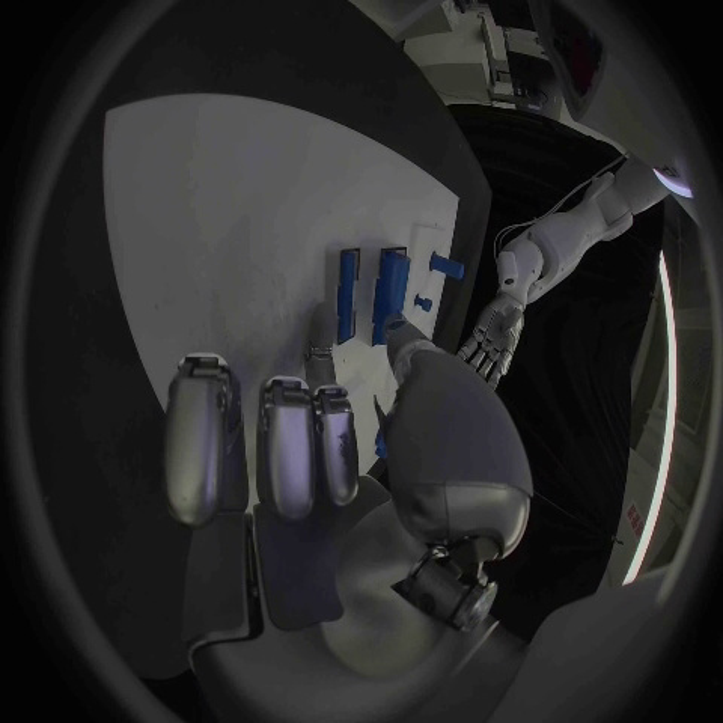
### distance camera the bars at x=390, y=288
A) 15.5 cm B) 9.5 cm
A

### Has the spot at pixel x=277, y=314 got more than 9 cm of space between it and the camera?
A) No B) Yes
B

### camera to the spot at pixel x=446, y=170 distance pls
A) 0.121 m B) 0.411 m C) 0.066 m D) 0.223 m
D

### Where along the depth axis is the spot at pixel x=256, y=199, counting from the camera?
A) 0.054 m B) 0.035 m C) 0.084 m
C

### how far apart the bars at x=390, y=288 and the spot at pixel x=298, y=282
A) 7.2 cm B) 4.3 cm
A

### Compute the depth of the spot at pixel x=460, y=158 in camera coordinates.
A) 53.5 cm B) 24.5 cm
B

